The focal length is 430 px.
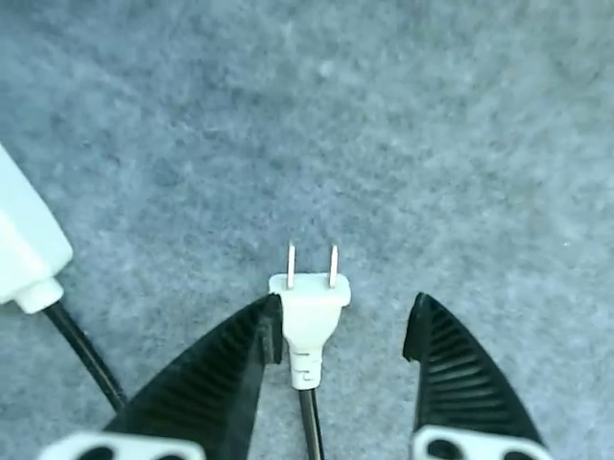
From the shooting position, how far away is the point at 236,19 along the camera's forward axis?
11.4cm

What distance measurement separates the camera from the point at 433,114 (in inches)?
4.96

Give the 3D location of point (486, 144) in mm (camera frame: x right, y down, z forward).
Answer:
(50, -26, 130)

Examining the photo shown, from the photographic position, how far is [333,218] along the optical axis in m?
0.13

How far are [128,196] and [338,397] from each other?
9.4 cm

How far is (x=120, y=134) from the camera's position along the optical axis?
12.0cm

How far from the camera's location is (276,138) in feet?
0.41

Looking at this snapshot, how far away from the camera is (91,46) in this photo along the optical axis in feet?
0.37

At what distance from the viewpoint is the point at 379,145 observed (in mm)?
127

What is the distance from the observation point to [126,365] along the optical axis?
14.0cm

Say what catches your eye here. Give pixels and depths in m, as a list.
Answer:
- white block (24,251): 0.112 m
- white two-prong plug (309,305): 0.121 m

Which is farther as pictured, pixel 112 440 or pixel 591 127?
pixel 591 127

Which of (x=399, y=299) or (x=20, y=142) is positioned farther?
(x=399, y=299)

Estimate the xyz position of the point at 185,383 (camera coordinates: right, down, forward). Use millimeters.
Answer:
(-28, 32, 90)

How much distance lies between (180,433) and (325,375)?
7.4cm

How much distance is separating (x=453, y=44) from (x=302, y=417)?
128 mm

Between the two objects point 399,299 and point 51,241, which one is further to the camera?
point 399,299

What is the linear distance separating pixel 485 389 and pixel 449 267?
55mm
